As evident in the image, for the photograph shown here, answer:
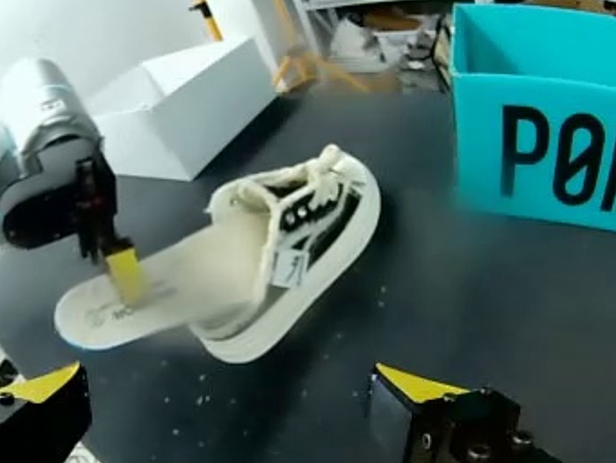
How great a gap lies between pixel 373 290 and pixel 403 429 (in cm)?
26.9

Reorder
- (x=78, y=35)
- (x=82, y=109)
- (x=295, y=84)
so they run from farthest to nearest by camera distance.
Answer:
1. (x=295, y=84)
2. (x=78, y=35)
3. (x=82, y=109)

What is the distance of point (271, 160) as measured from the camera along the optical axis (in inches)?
22.54

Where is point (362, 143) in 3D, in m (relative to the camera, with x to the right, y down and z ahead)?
(0.081, -0.126, 0.541)

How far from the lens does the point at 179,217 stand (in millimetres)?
525

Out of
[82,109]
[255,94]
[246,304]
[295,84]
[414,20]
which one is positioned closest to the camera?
[246,304]

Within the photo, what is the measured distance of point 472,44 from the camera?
0.504 m

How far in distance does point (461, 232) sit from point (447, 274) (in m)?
0.057

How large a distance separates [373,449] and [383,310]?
126 millimetres

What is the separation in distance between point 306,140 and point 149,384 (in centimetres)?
42.2

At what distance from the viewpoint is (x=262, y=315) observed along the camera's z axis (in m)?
0.322

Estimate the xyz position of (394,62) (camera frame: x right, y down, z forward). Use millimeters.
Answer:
(598, -1075, 2263)

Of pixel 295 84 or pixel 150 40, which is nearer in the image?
pixel 150 40

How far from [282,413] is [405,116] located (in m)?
0.462

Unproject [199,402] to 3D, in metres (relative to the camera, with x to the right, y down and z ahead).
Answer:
(-0.091, 0.152, 0.304)

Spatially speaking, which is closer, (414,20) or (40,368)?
(40,368)

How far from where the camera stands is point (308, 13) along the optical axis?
228.0 cm

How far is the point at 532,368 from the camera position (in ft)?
0.836

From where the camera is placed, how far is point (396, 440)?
0.090 m

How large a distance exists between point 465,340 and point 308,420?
5.62 inches

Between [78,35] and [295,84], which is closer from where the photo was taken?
[78,35]

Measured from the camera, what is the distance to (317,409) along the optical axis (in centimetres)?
28.0

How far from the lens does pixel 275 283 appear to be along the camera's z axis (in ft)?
1.047
